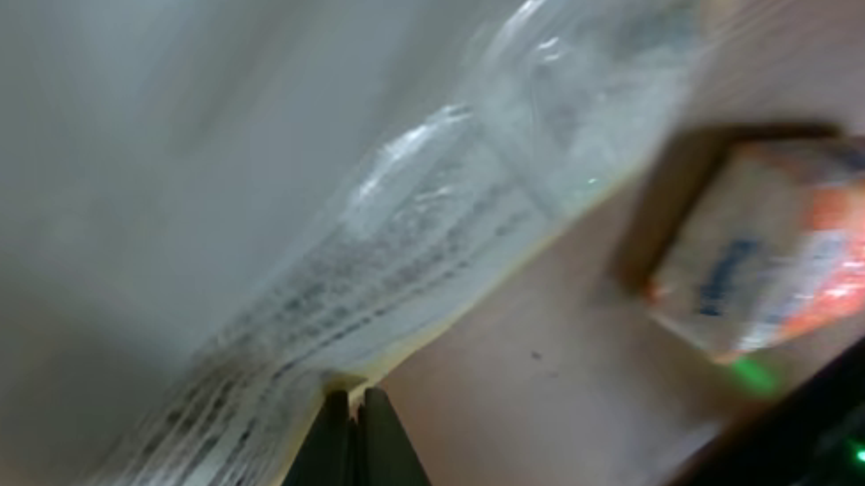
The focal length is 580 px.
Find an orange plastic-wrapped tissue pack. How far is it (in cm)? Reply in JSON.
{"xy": [798, 233], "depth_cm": 13.1}
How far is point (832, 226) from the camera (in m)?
0.131
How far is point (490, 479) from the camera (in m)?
0.187
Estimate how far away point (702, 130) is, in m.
0.135
